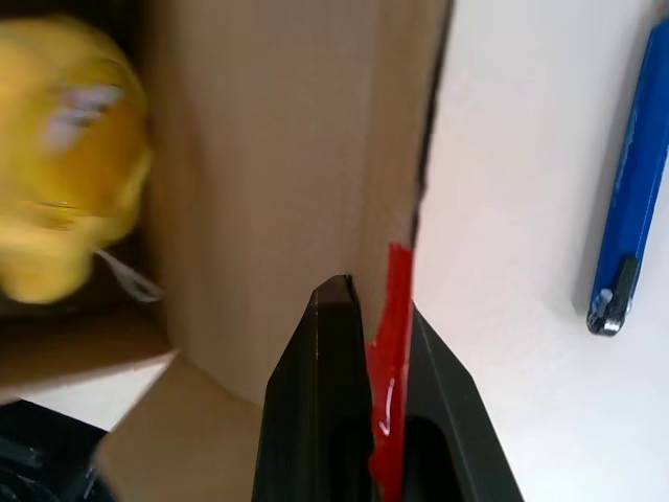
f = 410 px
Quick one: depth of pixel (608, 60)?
169 millimeters
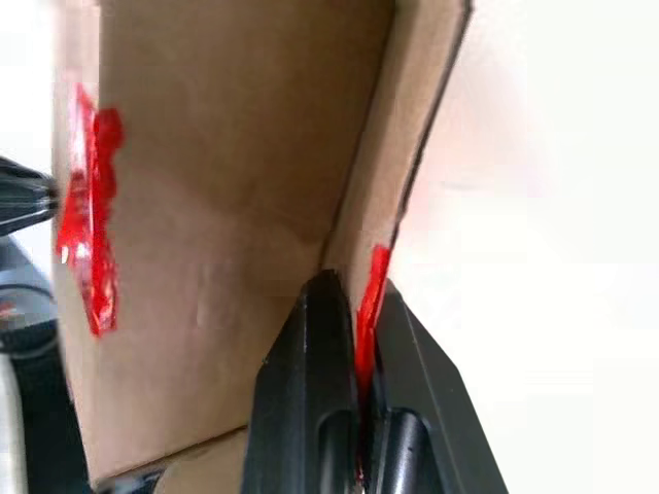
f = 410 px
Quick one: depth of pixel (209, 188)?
82 millimeters
